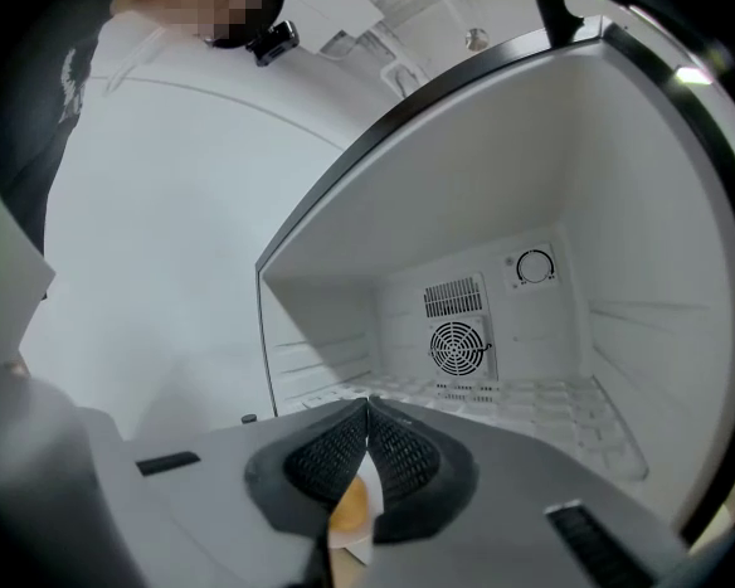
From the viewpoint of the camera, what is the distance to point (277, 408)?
0.746ft

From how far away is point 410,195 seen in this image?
0.405 feet

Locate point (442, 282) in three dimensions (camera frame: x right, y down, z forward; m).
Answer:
(0.110, -0.017, 0.267)

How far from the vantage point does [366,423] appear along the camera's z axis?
98 mm

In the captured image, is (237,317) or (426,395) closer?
(426,395)

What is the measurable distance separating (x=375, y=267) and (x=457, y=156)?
199mm

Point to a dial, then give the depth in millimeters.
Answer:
[535, 267], 177 millimeters

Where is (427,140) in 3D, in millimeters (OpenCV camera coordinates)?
(30, -78, 79)

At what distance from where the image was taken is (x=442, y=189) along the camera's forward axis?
0.117m

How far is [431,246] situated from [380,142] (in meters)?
0.150

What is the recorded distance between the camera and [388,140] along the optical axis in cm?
8.5

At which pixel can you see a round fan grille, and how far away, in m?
(456, 349), 0.241 m

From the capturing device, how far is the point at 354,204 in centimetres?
12.9

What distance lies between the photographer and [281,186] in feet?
2.065

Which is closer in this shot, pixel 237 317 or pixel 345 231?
pixel 345 231

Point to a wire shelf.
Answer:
(510, 399)

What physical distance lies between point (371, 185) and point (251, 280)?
1.712 ft

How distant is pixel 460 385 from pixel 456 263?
0.545 feet

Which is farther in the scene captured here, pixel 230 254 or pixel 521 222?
pixel 230 254

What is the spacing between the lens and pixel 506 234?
0.192 meters
